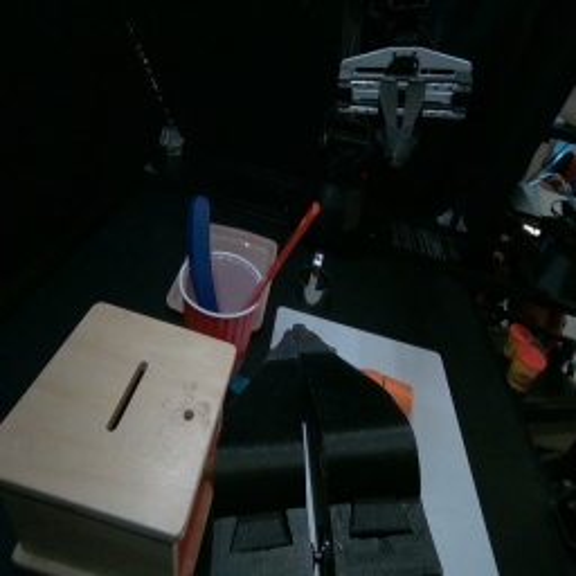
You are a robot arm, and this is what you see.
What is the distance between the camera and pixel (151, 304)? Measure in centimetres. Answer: About 50.7 centimeters from the camera.
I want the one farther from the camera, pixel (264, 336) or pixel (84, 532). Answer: Pixel (264, 336).
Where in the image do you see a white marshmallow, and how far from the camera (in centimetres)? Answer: I don't see a white marshmallow.
